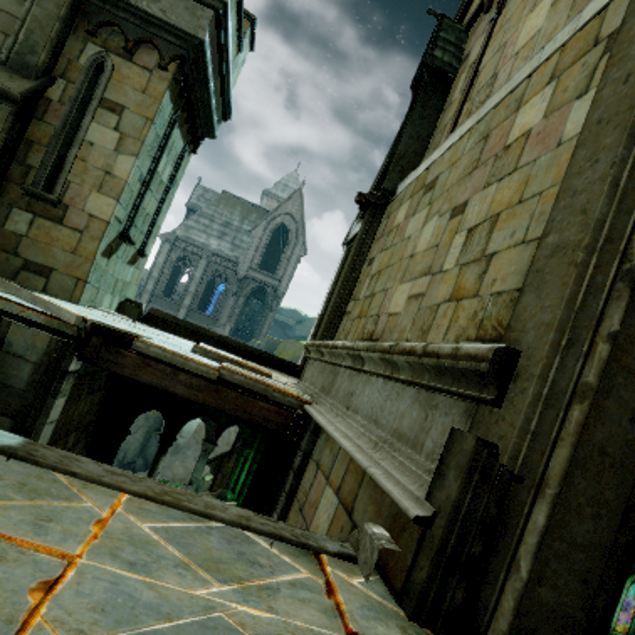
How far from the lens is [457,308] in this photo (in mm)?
4598

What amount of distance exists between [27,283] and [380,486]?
6.76 metres

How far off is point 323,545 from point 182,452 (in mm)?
32620

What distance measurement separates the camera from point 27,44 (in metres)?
7.88

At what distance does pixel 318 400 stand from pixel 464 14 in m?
9.85

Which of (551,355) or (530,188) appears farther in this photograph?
(530,188)

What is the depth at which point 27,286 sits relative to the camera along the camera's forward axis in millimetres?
7872

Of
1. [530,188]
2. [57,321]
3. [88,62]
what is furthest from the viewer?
[88,62]

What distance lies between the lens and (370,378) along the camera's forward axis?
5.35 metres

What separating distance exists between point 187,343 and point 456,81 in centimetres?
700

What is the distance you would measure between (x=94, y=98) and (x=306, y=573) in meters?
7.83

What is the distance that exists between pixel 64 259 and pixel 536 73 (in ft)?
21.6

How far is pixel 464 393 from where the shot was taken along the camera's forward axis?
2.84m

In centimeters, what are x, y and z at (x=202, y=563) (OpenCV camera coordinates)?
(-48, 104, 224)

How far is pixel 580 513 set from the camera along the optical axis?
87.2 inches

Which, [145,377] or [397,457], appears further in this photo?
[145,377]

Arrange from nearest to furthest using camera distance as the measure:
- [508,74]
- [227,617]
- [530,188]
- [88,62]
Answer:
[227,617] < [530,188] < [508,74] < [88,62]

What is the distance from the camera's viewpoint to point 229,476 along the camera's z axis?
584 inches

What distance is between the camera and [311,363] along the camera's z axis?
9.62m

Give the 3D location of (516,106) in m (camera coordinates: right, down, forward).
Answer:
(1.96, -2.05, 5.27)

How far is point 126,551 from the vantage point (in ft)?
6.91

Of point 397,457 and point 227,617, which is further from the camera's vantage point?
point 397,457

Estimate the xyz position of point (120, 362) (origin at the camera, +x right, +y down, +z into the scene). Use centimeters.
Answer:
(-230, 55, 646)
